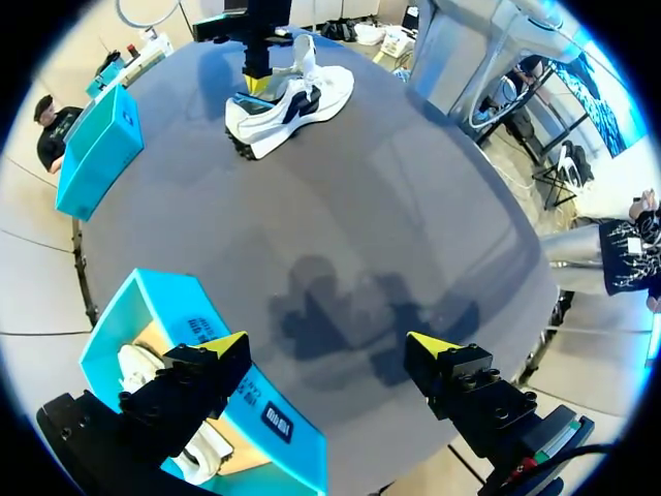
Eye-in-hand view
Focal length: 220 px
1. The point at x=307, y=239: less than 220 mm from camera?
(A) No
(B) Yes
A
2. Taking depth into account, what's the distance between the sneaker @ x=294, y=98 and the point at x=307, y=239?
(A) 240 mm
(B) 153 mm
A
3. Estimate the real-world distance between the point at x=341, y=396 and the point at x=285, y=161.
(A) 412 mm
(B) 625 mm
A
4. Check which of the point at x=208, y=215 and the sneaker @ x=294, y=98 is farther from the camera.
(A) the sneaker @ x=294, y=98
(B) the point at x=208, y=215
B
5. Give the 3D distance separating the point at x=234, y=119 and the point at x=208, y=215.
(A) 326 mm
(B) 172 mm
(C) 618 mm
B
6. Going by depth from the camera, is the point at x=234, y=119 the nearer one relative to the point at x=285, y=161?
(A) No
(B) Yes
B
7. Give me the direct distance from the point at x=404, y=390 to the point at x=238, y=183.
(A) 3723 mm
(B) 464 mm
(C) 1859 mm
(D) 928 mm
B
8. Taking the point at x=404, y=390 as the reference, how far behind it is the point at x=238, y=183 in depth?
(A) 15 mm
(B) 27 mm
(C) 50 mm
C
